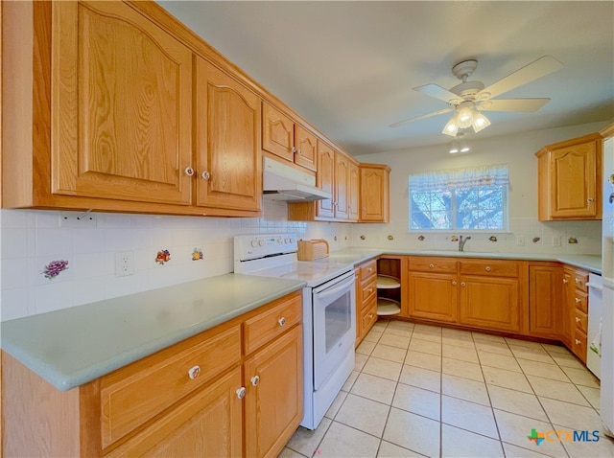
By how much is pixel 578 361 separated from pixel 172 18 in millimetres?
3705

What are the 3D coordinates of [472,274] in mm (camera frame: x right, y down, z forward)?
(1814, 499, 2814)

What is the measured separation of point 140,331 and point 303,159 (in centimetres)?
166

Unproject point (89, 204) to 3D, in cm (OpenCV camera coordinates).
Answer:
(-71, -8, 83)

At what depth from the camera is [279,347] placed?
4.15ft

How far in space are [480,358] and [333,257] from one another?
5.24 ft

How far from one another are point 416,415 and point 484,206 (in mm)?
2693

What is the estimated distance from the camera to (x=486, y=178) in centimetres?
319

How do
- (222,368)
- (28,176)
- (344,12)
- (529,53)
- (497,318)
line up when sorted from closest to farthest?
(28,176) → (222,368) → (344,12) → (529,53) → (497,318)

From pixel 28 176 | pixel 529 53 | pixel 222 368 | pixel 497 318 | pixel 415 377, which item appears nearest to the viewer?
pixel 28 176

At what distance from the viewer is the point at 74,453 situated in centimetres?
60

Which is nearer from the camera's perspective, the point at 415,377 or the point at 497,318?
the point at 415,377

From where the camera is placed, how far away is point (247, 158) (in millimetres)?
1474

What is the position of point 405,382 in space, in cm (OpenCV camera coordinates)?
(75, 117, 196)

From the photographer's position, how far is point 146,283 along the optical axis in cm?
129

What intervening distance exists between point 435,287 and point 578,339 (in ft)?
3.86

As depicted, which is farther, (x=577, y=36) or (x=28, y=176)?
(x=577, y=36)

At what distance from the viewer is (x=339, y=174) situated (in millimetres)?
2799

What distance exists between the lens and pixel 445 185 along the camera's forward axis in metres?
3.42

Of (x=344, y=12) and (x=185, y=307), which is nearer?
(x=185, y=307)

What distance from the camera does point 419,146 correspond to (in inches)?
138

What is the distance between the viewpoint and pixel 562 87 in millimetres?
2041

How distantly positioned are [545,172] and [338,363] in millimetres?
3035
